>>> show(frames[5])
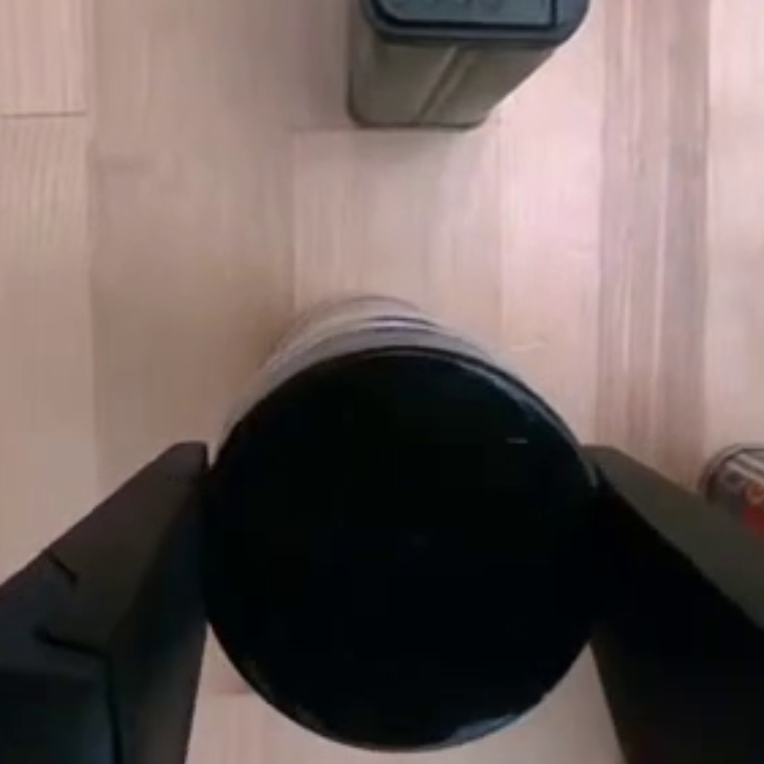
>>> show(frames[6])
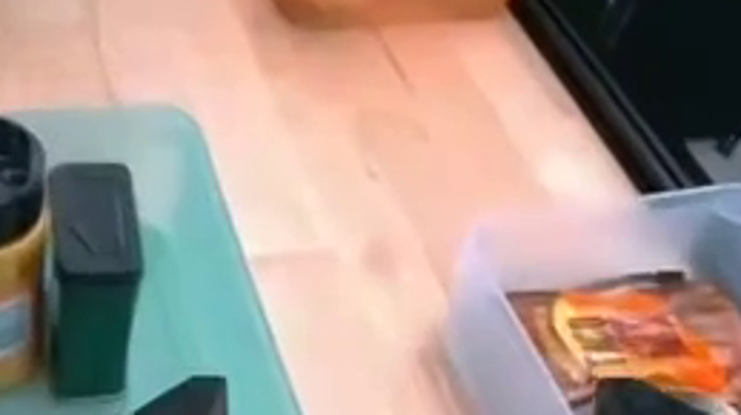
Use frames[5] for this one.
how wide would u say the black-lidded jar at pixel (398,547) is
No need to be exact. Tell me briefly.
About 43 mm across.
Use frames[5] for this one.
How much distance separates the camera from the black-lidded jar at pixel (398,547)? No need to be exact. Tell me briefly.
I'd estimate 90 mm.
